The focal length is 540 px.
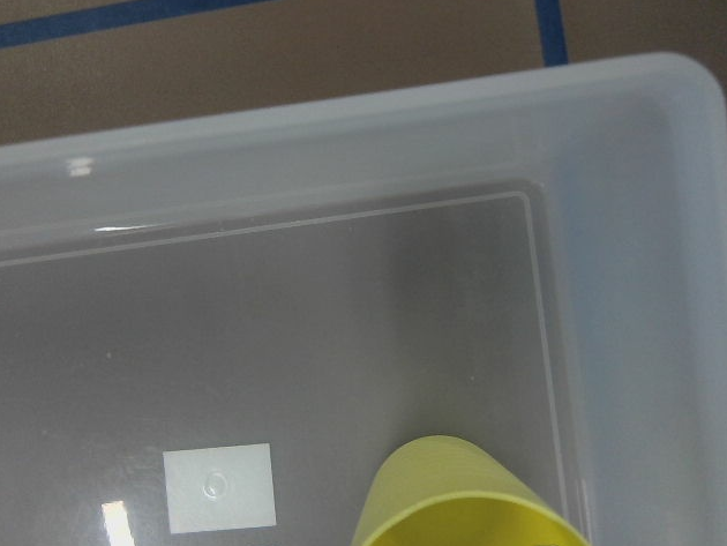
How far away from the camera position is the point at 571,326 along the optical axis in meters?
0.22

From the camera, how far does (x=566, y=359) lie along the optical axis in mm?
221

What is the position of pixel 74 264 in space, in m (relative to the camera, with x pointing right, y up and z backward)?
(-0.121, 0.003, -0.226)

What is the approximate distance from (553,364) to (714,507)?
87mm

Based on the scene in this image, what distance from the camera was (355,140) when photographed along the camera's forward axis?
143mm

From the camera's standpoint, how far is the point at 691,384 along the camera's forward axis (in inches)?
5.60

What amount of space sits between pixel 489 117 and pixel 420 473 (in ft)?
0.39

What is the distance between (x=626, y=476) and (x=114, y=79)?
0.26 metres

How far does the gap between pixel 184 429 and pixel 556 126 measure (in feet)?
0.60

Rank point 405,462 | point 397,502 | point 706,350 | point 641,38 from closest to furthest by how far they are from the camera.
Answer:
point 706,350
point 397,502
point 405,462
point 641,38

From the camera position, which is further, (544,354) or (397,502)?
(544,354)

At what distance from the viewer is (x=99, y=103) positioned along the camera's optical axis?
226 mm

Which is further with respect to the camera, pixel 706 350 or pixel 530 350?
pixel 530 350

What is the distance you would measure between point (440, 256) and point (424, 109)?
0.346 feet

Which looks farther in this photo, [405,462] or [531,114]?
[405,462]

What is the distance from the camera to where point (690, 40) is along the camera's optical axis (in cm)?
22.3

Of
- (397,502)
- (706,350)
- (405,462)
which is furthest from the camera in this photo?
(405,462)

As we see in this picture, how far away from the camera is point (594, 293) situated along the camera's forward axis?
0.20m

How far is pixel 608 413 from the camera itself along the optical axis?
0.678 feet

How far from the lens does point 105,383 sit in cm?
22.6

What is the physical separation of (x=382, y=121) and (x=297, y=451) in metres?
0.15

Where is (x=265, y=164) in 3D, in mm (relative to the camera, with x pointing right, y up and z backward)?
(-29, 32, -159)

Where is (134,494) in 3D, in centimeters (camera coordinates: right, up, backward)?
(-9.7, -9.4, -22.6)
